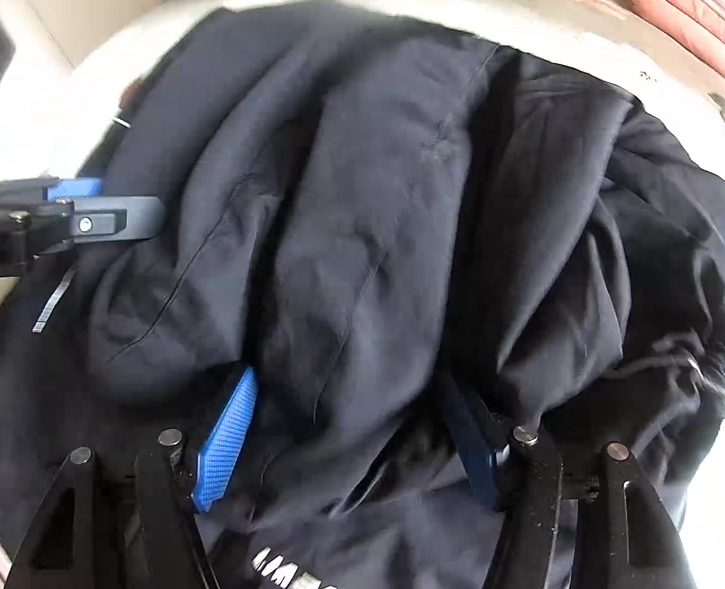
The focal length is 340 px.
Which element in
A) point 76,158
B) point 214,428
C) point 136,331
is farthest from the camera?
point 76,158

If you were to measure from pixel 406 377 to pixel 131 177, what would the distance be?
5.85 inches

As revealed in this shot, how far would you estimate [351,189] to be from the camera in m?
0.10

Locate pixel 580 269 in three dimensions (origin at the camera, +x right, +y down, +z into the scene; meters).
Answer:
(0.072, -0.008, 0.093)

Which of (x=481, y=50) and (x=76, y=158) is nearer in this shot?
(x=481, y=50)

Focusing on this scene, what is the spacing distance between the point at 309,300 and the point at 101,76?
48.8 centimetres

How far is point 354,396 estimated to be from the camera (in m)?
0.09

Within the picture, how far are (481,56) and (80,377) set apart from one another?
239 millimetres

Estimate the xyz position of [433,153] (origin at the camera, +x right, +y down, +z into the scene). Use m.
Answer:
(0.023, -0.045, 0.099)

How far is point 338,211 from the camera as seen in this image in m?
0.10

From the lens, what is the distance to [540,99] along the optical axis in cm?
9.5

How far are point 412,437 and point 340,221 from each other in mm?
73

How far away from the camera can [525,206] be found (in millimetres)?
93

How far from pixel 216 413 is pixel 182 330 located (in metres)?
0.04

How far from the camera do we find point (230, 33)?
0.407ft

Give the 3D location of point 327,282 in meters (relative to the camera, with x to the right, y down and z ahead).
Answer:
(-0.010, -0.004, 0.096)

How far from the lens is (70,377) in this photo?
0.407 feet

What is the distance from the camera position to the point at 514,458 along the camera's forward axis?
0.233 ft

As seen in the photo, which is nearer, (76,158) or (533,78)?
(533,78)

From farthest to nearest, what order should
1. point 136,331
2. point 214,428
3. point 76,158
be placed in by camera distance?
point 76,158
point 136,331
point 214,428

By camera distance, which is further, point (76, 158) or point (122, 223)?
point (76, 158)

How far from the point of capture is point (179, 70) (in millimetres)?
125

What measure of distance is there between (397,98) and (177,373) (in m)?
0.12
